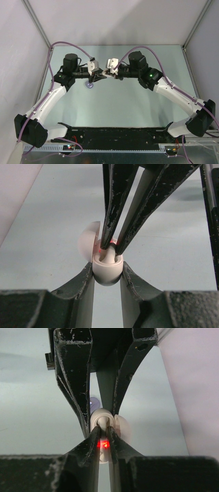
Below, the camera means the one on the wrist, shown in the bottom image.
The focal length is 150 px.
- What's the z-distance of the red light near (104, 445) from the camera? (Unit: cm) Just the number.
= 14.8
- hand lined up w/ the white earbud near (103, 421) to within 2 cm? Reply YES or NO.
= YES
